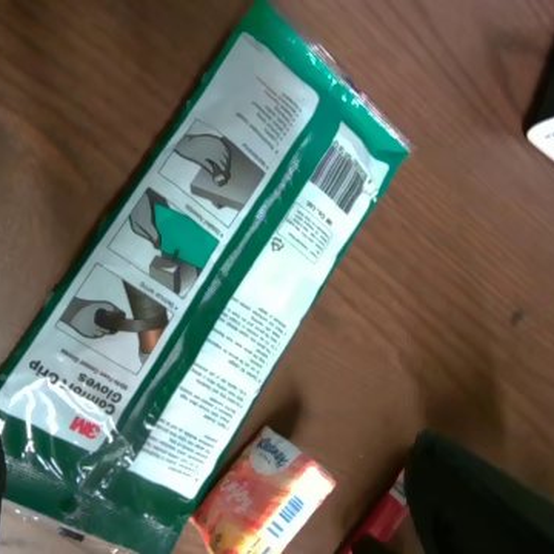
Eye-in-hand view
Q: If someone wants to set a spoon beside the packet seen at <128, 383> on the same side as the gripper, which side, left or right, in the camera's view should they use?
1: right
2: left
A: 1
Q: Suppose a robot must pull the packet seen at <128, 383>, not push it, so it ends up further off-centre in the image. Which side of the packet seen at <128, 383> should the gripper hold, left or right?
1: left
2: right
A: 1
